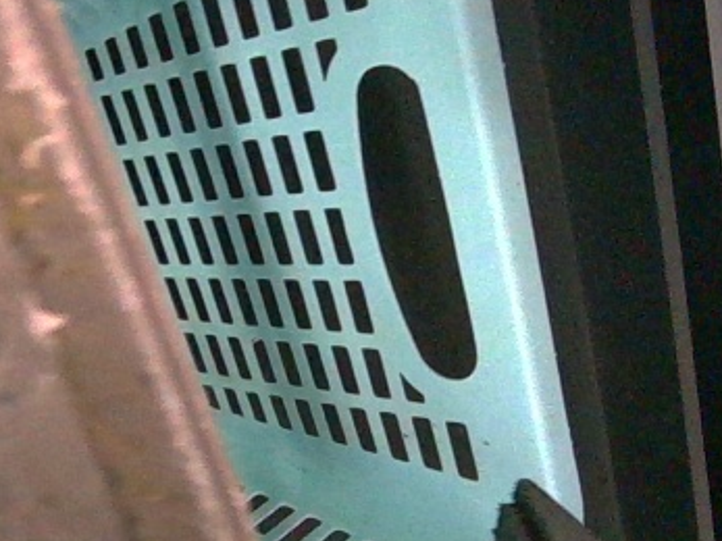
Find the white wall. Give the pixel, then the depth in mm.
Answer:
I can't spot any white wall.
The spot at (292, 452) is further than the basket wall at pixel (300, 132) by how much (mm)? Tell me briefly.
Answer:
About 75 mm further away.
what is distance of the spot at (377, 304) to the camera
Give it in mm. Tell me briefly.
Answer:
About 299 mm from the camera.
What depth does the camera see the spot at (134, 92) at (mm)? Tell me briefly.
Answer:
336 mm or so.
